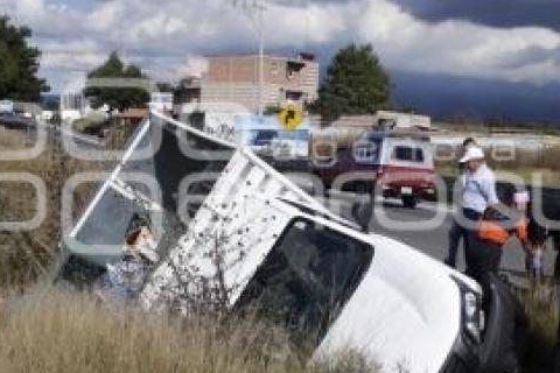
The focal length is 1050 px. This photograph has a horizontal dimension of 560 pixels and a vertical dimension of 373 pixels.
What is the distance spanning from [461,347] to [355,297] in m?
0.70

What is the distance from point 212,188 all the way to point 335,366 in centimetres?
188

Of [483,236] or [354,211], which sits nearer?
[354,211]

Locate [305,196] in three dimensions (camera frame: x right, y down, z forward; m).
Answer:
(0.18, 0.07, 7.41)

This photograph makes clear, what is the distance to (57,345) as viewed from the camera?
5.28 meters

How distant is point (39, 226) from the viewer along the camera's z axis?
1044 cm

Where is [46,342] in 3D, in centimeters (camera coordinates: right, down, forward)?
(-118, 78, 534)

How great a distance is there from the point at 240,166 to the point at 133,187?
48.2 inches

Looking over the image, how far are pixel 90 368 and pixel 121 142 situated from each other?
633 centimetres

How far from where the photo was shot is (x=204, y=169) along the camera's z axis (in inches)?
312

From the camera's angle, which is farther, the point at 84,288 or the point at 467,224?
the point at 467,224

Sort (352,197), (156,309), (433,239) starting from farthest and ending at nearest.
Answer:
(352,197), (433,239), (156,309)

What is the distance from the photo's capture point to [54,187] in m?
10.6

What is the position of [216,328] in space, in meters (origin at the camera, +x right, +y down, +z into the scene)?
(-0.36, 0.80, 5.96)

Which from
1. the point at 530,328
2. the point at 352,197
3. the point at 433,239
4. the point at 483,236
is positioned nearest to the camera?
the point at 530,328

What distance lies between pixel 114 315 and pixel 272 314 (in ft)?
3.38

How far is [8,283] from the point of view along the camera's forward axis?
32.5ft

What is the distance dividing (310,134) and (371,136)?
2814 centimetres

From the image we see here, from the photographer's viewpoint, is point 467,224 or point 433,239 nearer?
point 467,224

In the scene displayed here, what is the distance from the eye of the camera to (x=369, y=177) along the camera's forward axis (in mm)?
28410

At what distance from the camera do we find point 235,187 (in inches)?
284

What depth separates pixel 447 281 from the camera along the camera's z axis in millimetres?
6275

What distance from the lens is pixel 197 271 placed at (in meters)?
6.63
